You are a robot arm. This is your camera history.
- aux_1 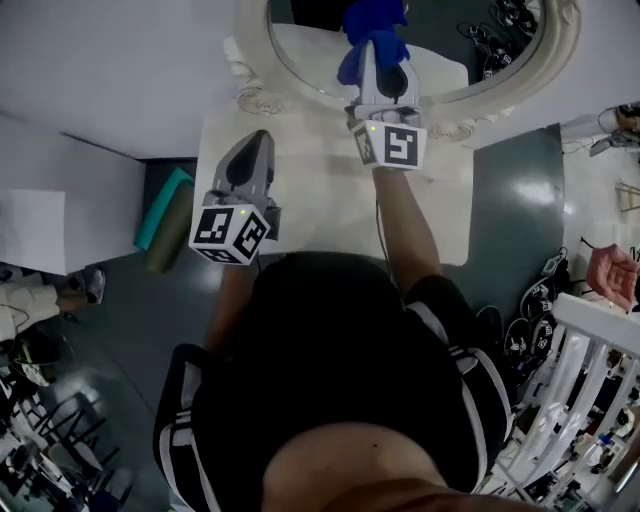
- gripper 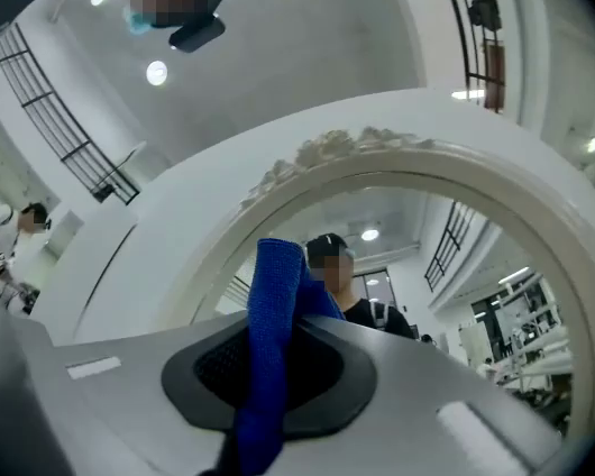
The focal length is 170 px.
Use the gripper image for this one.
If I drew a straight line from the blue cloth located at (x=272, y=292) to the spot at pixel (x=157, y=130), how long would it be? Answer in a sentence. The spot at pixel (x=157, y=130) lies at a distance from the blue cloth located at (x=272, y=292) of about 185.3 inches.
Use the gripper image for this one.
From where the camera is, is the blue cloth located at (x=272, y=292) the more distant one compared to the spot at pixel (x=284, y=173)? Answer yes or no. no
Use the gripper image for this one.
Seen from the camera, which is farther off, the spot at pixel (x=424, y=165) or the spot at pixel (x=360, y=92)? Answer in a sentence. Of the spot at pixel (x=424, y=165) and the spot at pixel (x=360, y=92), the more distant from the viewpoint is the spot at pixel (x=360, y=92).
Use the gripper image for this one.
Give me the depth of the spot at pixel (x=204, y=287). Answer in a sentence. Measured from the camera, the spot at pixel (x=204, y=287) is 8.9 inches away.
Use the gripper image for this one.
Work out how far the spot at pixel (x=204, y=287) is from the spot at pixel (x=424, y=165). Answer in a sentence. Going straight from the spot at pixel (x=204, y=287) to the spot at pixel (x=424, y=165) covers 14.2 inches.
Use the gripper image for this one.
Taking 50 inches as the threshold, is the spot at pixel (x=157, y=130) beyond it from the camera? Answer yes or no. yes
